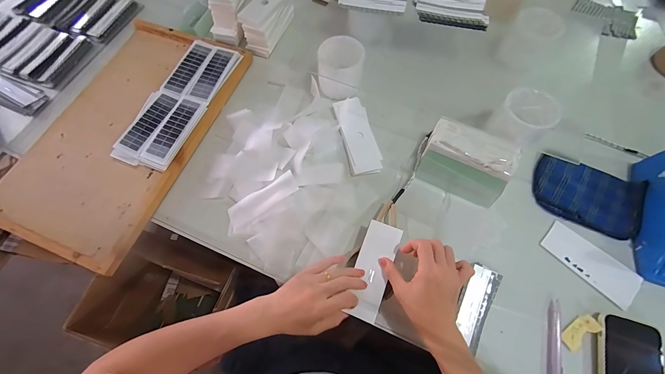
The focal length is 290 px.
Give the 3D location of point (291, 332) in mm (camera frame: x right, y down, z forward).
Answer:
(-55, 197, 397)

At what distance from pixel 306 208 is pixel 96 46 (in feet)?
2.16

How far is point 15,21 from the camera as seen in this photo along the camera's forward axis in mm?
725

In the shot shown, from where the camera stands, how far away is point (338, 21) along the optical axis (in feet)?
2.52

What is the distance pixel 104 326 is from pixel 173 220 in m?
0.48

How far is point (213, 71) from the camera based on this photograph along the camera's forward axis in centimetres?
61.8

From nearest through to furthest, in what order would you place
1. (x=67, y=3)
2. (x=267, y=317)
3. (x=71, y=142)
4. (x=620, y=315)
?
(x=267, y=317) → (x=620, y=315) → (x=71, y=142) → (x=67, y=3)

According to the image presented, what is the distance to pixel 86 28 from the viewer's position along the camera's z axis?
0.70m

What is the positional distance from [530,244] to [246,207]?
0.49 metres

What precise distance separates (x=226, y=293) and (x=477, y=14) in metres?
0.79

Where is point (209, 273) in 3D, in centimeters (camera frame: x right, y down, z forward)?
(-33.1, 23.3, 79.0)

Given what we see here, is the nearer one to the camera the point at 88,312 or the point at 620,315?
the point at 620,315

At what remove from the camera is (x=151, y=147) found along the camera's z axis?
0.53 m

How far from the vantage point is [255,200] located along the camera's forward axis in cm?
50.4

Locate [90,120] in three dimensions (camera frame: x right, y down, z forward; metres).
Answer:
(-0.497, -0.136, 0.601)

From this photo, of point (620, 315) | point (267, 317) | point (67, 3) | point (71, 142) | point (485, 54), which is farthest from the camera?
point (67, 3)

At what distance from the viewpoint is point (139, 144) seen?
21.56 inches

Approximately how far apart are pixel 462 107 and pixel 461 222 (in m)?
0.24

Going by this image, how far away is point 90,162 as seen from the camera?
558mm

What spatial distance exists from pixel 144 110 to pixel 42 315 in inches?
54.19

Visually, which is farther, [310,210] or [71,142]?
[71,142]

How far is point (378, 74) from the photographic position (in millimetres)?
621

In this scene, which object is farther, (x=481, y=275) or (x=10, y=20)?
(x=10, y=20)
